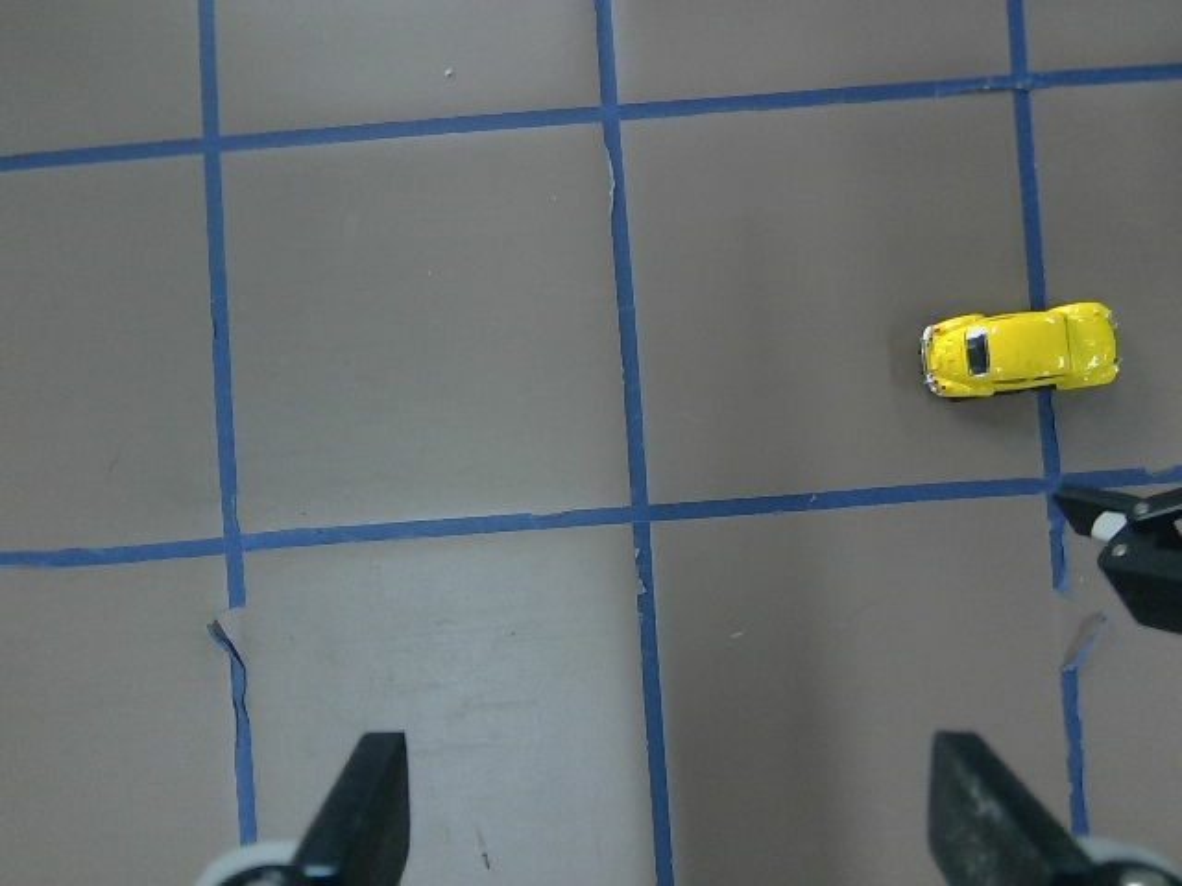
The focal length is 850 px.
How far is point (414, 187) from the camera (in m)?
0.514
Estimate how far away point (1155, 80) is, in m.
0.508
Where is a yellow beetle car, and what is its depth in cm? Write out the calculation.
Pixel: (1061, 349)
Edge pixels: (921, 362), (1116, 341)
Span in the image = sqrt((1116 - 921)^2 + (362 - 341)^2) = 196 px
True span: about 10.6 cm
Distance = focal length * true span / span in the image = 850 * 10.6 / 196 = 46.0 cm
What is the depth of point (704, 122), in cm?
51.2
